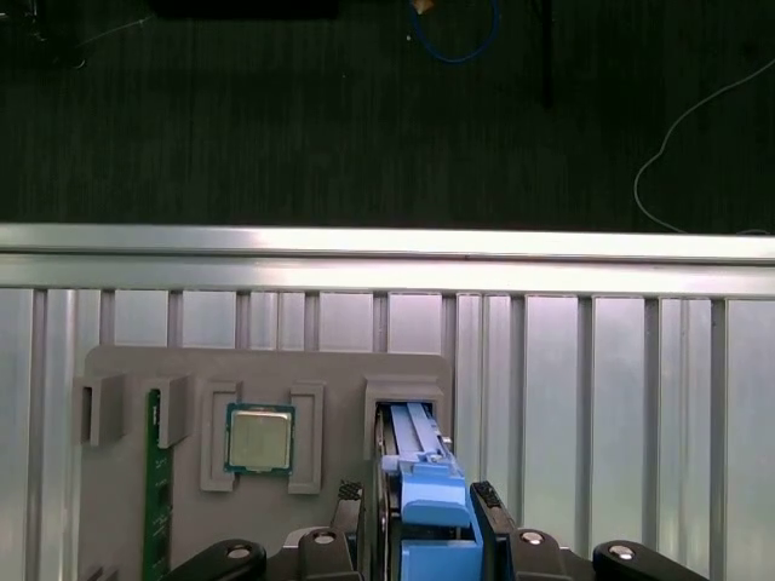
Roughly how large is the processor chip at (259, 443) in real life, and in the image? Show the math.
Real span ≈ 3.6 cm
Endpoints: (259, 473), (260, 405)
Apparent span = √((260 − 259)² + (473 − 405)²) = 68 px
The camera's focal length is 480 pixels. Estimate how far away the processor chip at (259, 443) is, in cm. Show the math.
Depth = focal length × real span ÷ apparent span = 480 × 3.6 ÷ 68 = 25.4 cm
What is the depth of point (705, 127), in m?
1.129
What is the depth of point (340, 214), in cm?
109.2
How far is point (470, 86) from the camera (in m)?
1.111
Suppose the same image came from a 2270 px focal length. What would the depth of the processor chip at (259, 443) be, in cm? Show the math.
Depth = focal length × real span ÷ apparent span = 2270 × 3.6 ÷ 68 = 120.2 cm
